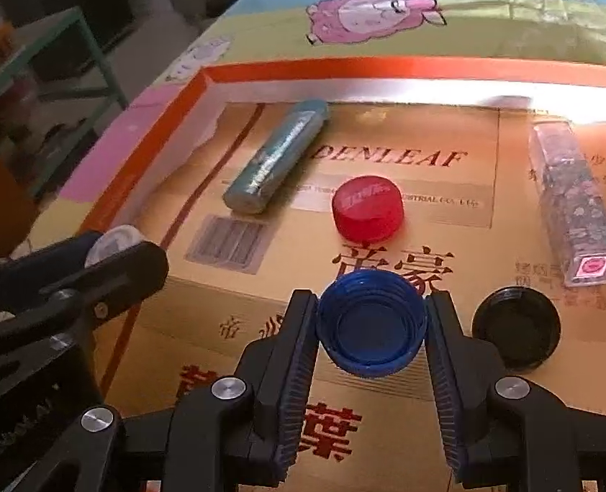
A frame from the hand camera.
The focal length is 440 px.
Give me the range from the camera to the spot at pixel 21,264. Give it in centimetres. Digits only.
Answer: 14.2
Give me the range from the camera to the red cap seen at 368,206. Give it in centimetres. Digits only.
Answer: 17.9
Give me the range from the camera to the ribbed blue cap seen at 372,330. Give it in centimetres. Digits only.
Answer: 11.8
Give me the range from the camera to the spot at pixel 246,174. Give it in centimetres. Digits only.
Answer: 21.5
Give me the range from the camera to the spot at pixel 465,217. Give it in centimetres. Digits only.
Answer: 17.9
